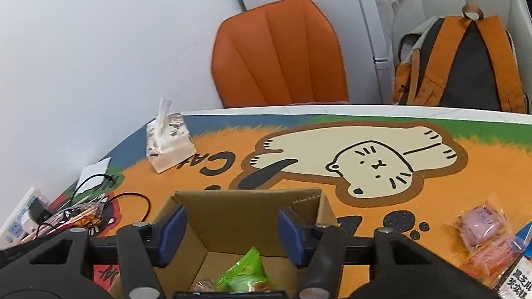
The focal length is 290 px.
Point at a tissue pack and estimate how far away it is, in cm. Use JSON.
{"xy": [170, 142], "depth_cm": 53.9}
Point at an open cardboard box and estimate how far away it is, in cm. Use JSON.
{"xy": [245, 216], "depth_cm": 26.5}
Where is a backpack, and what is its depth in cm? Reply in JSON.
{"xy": [462, 65], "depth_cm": 49.6}
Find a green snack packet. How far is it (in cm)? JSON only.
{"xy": [247, 274], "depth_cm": 24.1}
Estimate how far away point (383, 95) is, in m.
1.019
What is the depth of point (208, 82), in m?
1.056
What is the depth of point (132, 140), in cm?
78.3
